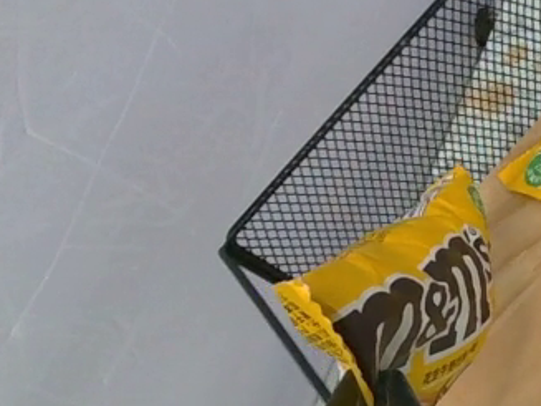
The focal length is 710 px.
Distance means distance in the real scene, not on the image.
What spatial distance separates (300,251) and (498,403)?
0.096 metres

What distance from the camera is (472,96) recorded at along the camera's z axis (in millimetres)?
541

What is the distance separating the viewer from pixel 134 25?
40.8 cm

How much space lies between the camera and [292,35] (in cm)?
48.2

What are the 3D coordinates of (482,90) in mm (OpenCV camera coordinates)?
(163, -86, 538)

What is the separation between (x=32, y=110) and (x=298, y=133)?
18.0cm

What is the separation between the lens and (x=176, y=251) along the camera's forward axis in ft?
1.473

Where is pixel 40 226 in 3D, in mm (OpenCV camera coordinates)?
(-116, 13, 392)

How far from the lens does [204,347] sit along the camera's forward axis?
47.5cm

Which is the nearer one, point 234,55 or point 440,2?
point 440,2

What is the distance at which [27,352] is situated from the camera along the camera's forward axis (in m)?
0.398

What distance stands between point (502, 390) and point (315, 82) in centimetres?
29.8

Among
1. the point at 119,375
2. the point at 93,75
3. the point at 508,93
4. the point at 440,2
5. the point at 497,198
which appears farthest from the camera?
the point at 508,93

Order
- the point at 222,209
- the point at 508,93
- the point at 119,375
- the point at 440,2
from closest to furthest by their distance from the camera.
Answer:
1. the point at 440,2
2. the point at 119,375
3. the point at 222,209
4. the point at 508,93

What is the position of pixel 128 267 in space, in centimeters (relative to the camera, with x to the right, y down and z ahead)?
(-8.0, 3.8, 43.0)

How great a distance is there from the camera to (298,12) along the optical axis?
1.578ft

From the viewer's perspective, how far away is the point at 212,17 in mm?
439

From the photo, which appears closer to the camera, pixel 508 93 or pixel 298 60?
pixel 298 60

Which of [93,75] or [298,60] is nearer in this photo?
[93,75]

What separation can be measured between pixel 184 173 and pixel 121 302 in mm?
85

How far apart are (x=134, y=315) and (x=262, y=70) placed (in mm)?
172

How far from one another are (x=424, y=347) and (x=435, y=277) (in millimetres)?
16

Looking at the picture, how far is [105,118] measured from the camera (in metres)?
0.406
